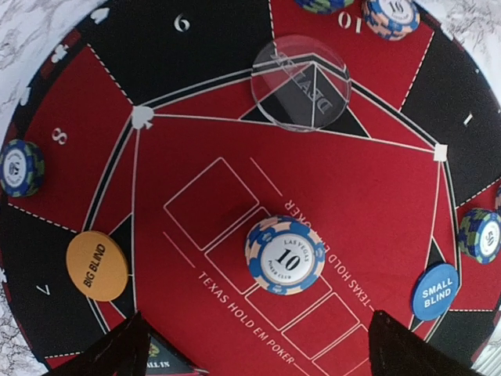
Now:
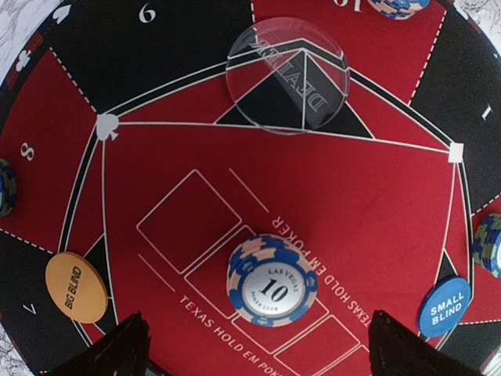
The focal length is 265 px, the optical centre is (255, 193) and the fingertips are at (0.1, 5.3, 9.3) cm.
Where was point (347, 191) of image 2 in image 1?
[347, 181]
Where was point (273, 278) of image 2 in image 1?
[288, 248]
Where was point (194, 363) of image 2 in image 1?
[206, 341]
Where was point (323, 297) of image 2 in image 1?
[327, 274]
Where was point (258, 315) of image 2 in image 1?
[274, 283]
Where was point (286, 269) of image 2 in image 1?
[299, 241]
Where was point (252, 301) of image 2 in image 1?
[269, 269]
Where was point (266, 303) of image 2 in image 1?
[281, 271]
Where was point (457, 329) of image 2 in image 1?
[448, 315]
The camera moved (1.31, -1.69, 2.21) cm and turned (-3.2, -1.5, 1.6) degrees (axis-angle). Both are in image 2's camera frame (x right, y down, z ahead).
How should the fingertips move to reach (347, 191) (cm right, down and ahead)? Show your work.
In image 1: (347, 181)
Lens distortion: small
With the camera's turn undone = (347, 181) rotated by (3.2, 1.5, -1.6) degrees = (355, 163)
Shift in y = 163 - 191 = -28 px
Pixels from centre = 163 - 193 = -30 px
Depth = (focal length * move down - pixels from centre * move ahead) / shift = (265 * (-1.69) - (-30) * 2.21) / (-28) = (-447.85 - (-66.3)) / (-28) = -381.55 / (-28) = 13.6 cm
Right of the camera ~ 4.9 cm
Down from the camera ~ -0.1 cm
Offset = (right, down, depth) - fingertips = (4.9, -0.1, 13.6) - (0.1, 5.3, 9.3) = (4.8, -5.4, 4.3) cm
Between the fingers? no
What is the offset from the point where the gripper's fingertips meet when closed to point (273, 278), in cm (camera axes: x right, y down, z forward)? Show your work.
In image 1: (288, 248)
Lens distortion: small
With the camera's turn undone = (288, 248) rotated by (3.2, 1.5, -1.6) degrees = (296, 232)
Shift in y = 232 - 278 = -46 px
Pixels from centre = 232 - 193 = 39 px
Depth = (focal length * move down - pixels from centre * move ahead) / shift = (265 * (-1.69) - 39 * 2.21) / (-46) = (-447.85 - 86.19) / (-46) = -534.04 / (-46) = 11.6 cm
Right of the camera ~ 0.8 cm
Down from the camera ~ 3.9 cm
Offset = (right, down, depth) - fingertips = (0.8, 3.9, 11.6) - (0.1, 5.3, 9.3) = (0.7, -1.4, 2.3) cm
Between the fingers? no
